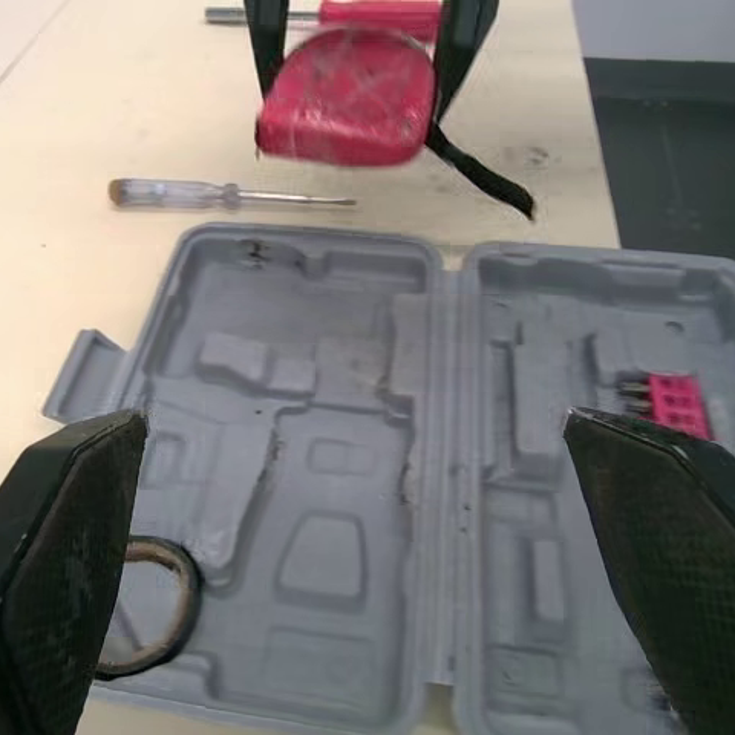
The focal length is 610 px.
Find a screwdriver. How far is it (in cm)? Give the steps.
Position in the image: (127, 192)
Opposite edges: (109, 191), (354, 199)
Size in pixels = √((354 − 109)² + (199 − 191)²) = 245 px
Real size ≈ 13.0 cm
Depth = focal length × real size ÷ size in pixels = 610 × 13.0 ÷ 245 = 32.4 cm
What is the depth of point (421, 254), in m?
0.260
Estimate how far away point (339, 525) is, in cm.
20.5
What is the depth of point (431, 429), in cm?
21.1
